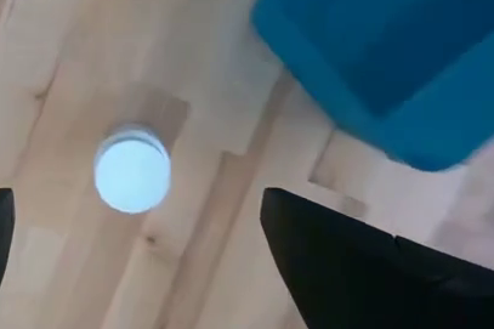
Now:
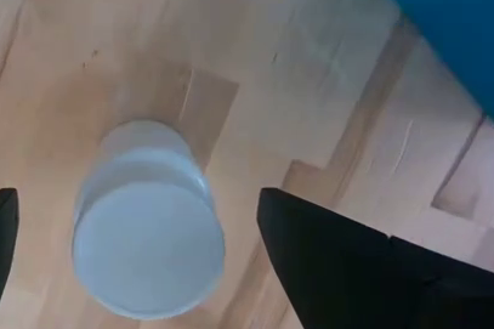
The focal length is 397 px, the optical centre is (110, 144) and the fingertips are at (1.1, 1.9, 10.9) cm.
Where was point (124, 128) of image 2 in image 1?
[121, 127]
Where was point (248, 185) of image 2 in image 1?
[198, 166]
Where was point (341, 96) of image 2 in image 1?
[251, 113]
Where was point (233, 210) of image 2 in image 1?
[189, 182]
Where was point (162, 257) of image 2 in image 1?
[140, 181]
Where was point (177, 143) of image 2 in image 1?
[154, 136]
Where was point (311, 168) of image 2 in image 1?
[235, 156]
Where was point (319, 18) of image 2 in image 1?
[237, 67]
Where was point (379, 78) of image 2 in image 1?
[272, 103]
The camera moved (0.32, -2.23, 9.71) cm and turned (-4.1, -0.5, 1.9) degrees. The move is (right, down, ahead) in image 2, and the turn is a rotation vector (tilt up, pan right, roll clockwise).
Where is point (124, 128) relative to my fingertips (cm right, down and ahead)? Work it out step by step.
Match in image 1: (121, 127)
Lens distortion: small
Without the rotation = (121, 127) rotated by (4.1, 0.5, -1.9) degrees = (123, 98)
Parallax in y = 98 - 128 = -30 px
Pixels from centre = 98 - 144 = -46 px
Depth = (focal length * move down - pixels from centre * move ahead) / parallax = (397 * (-2.23) - (-46) * 9.71) / (-30) = (-885.31 - (-446.66)) / (-30) = -438.65 / (-30) = 14.6 cm
Right of the camera = (x - centre x) * depth / focal length = (124 - 110) * 14.6 / 397 = 0.5 cm
Down from the camera = (y - centre y) * depth / focal length = (128 - 144) * 14.6 / 397 = -0.6 cm
From the fingertips = (right, down, depth) - fingertips = (0.5, -0.6, 14.6) - (1.1, 1.9, 10.9) = (-0.6, -2.5, 3.7) cm
Between the fingers? no
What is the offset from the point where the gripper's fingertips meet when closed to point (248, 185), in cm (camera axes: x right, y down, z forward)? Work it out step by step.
Match in image 1: (198, 166)
Lens distortion: small
Without the rotation = (198, 166) rotated by (4.1, 0.5, -1.9) degrees = (202, 135)
Parallax in y = 135 - 185 = -50 px
Pixels from centre = 135 - 144 = -9 px
Depth = (focal length * move down - pixels from centre * move ahead) / parallax = (397 * (-2.23) - (-9) * 9.71) / (-50) = (-885.31 - (-87.39)) / (-50) = -797.92 / (-50) = 16.0 cm
Right of the camera = (x - centre x) * depth / focal length = (248 - 110) * 16.0 / 397 = 5.6 cm
Down from the camera = (y - centre y) * depth / focal length = (185 - 144) * 16.0 / 397 = 1.7 cm
From the fingertips = (right, down, depth) - fingertips = (5.6, 1.7, 16.0) - (1.1, 1.9, 10.9) = (4.5, -0.2, 5.1) cm
Between the fingers? no
